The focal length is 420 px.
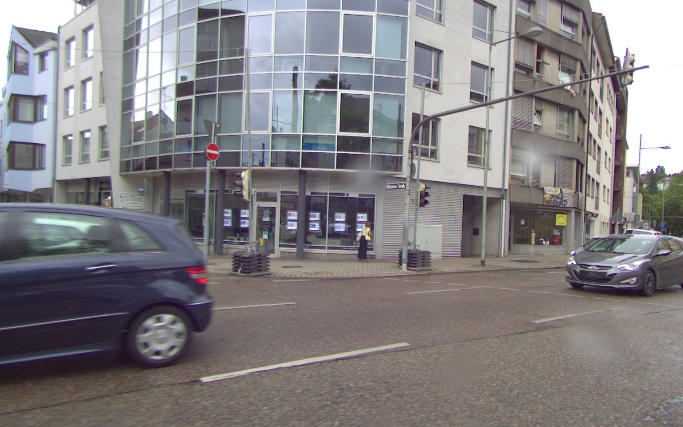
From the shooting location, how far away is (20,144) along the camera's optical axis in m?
31.0

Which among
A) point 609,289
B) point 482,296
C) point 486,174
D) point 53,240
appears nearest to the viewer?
point 53,240

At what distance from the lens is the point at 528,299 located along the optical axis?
877 cm

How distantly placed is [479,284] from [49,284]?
30.5ft

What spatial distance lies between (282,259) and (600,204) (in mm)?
35386

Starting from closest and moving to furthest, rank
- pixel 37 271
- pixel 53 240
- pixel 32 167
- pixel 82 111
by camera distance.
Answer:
pixel 37 271 < pixel 53 240 < pixel 82 111 < pixel 32 167

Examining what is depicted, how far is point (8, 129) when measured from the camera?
30687mm

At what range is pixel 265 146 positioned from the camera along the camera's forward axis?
16981 mm

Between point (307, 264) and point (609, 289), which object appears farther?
point (307, 264)

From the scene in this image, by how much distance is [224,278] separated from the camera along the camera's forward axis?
461cm

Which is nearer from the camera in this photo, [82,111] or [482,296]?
[482,296]

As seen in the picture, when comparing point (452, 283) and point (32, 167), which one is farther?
point (32, 167)

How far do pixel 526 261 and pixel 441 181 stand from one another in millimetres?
5072

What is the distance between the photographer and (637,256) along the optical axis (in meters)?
10.2

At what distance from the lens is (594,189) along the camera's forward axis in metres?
36.7

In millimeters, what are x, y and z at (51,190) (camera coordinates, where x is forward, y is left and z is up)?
(28635, 19588, 1495)

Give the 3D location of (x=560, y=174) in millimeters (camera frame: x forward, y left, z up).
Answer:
(25394, -13125, 2224)

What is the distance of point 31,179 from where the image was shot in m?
30.8

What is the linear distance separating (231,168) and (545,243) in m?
18.3

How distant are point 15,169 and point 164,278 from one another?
34596mm

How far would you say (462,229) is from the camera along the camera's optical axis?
24280 mm

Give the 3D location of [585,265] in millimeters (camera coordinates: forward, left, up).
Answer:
(10630, -6126, -1257)

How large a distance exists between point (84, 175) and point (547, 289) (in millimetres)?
25896
